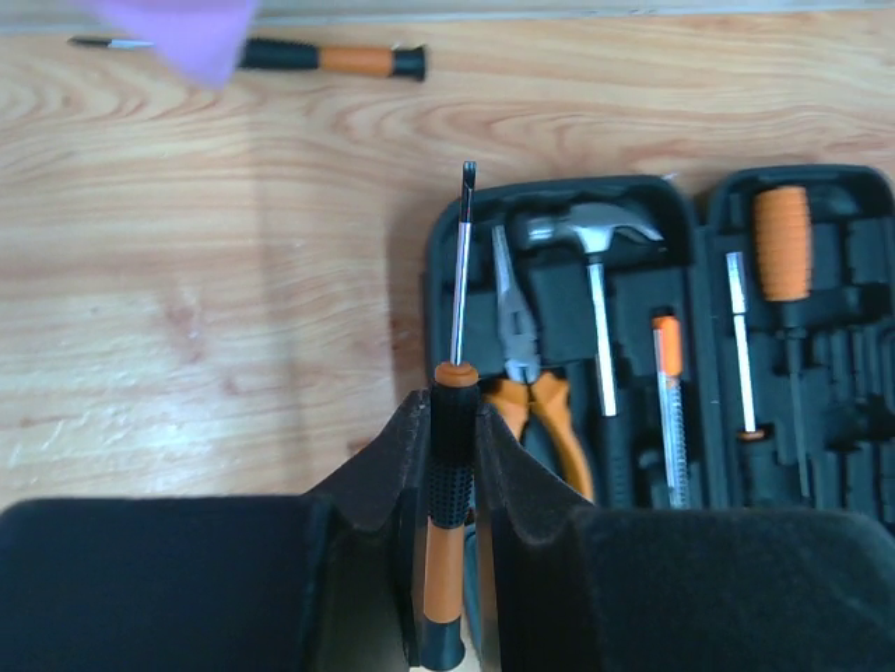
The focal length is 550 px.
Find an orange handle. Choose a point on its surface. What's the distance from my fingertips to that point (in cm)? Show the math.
Where the fingertips would meet: pixel (453, 409), depth ≈ 14.9 cm
Orange handle: pixel (508, 398), depth ≈ 25.2 cm
Ahead = object depth - fingertip depth = 25.2 - 14.9 = 10.3 cm
Right of the fingertips ≈ 2.5 cm
Down from the fingertips ≈ 0.8 cm
Straight-line distance = √(ahead² + right² + down²) = √(10.3² + 2.5² + 0.8²) = 10.6 cm
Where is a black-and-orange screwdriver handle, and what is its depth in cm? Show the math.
Pixel: (262, 52)
Edge pixels: (244, 54), (426, 64)
Span in the image = √((426 - 244)² + (64 - 54)²) = 182 px
Physical span ≈ 7.8 cm
Distance = focal length × physical span / span in the image = 550 × 7.8 / 182 = 23.6 cm
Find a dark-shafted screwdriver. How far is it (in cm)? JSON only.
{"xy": [455, 388], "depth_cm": 13.6}
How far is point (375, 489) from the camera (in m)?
0.083
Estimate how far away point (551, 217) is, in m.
0.258
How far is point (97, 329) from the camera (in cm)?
22.1
